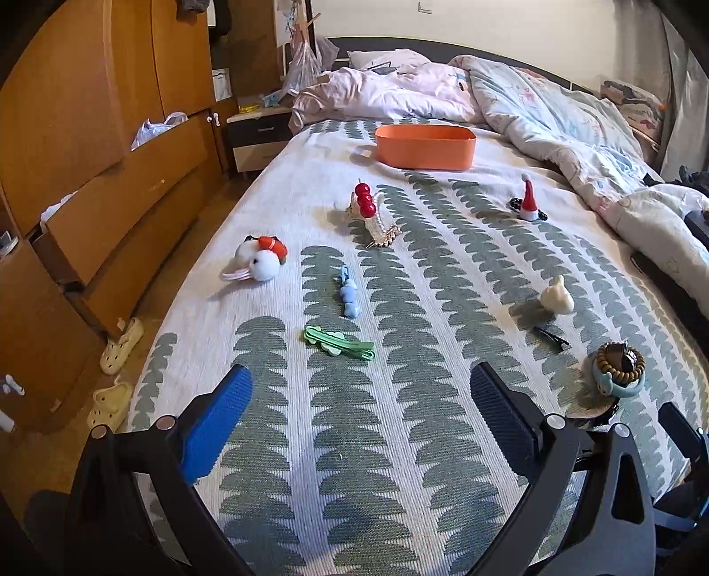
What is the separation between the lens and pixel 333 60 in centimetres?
108.6

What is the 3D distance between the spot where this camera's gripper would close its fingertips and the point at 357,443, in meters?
0.070

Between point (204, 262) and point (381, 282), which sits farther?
point (204, 262)

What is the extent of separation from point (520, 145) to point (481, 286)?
0.669 meters

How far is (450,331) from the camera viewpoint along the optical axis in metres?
0.224

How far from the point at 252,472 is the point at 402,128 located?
645mm

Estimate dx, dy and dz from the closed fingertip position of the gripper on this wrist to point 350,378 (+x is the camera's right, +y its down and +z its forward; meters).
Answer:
(-0.004, 0.031, 0.065)

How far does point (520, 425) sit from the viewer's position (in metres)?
0.065

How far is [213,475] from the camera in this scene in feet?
0.419

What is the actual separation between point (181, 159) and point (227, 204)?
0.527 meters

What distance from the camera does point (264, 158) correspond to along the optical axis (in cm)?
143.3

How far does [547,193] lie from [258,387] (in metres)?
0.543

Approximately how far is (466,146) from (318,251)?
35.5cm

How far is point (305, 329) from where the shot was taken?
0.219 meters

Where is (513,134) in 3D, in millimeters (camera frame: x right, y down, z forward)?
(492, -482, 653)

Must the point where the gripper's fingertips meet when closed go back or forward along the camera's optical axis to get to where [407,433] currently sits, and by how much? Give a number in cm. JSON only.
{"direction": "forward", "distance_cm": 3.2}

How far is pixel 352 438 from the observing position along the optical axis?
16.0 cm

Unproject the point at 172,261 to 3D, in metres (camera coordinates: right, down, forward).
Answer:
(-0.802, -0.121, 0.996)

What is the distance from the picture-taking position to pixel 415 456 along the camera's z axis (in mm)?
149

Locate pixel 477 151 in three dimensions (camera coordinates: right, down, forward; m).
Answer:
(0.312, -0.352, 0.591)

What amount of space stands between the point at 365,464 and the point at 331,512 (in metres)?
0.039

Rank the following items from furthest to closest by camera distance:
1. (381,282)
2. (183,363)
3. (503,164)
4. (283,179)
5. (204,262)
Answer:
(503,164)
(283,179)
(204,262)
(381,282)
(183,363)

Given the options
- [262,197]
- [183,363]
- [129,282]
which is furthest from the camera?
[129,282]

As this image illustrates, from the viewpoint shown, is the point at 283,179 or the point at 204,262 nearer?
the point at 204,262

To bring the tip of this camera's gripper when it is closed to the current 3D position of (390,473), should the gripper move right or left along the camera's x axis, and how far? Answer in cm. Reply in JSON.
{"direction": "right", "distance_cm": 2.1}

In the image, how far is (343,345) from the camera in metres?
0.210
